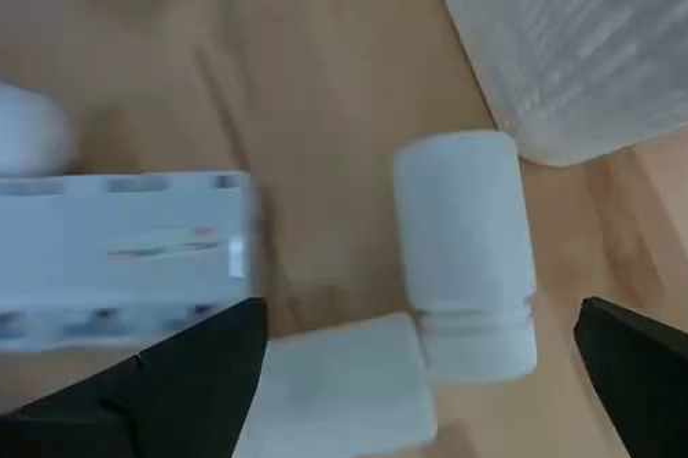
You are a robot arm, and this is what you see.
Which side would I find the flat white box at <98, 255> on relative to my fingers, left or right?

Left

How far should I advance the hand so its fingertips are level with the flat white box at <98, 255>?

0.031 meters

